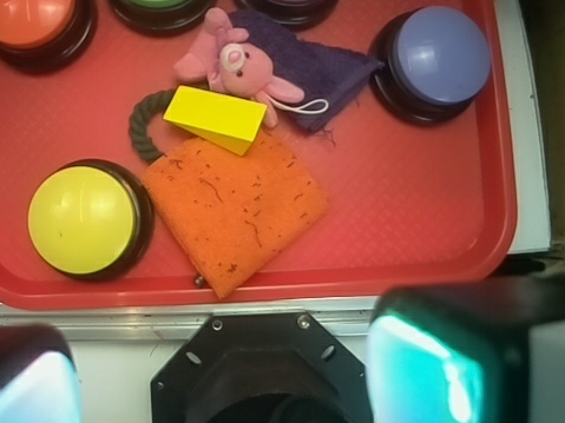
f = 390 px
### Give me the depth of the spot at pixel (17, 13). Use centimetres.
Approximately 23.3 cm.

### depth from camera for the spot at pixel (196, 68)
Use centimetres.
Approximately 26.1 cm.

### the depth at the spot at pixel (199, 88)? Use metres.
Approximately 0.260 m.

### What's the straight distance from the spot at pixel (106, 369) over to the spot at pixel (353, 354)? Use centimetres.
Approximately 17.7 cm.

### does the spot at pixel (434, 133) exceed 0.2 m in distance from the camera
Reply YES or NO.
YES.

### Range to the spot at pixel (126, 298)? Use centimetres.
Approximately 25.9 cm.

